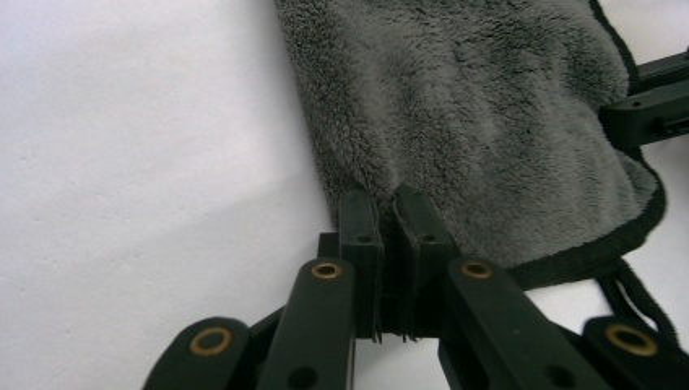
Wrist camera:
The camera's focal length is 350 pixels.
As the crow flies, point <187, 239> to the towel located at <470, 104> is 4.3 inches.
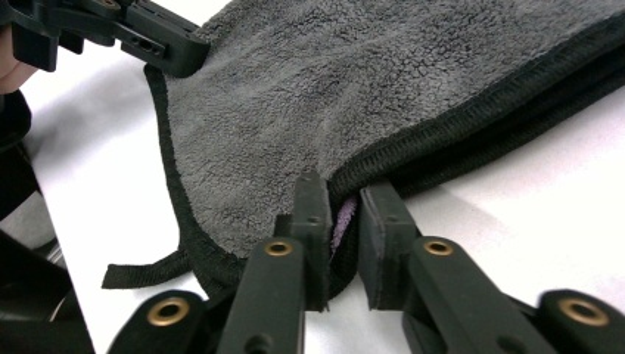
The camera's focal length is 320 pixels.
As the crow flies, the towel located at <332, 81> to the thin black strap located at <140, 270> is 4.8 inches.
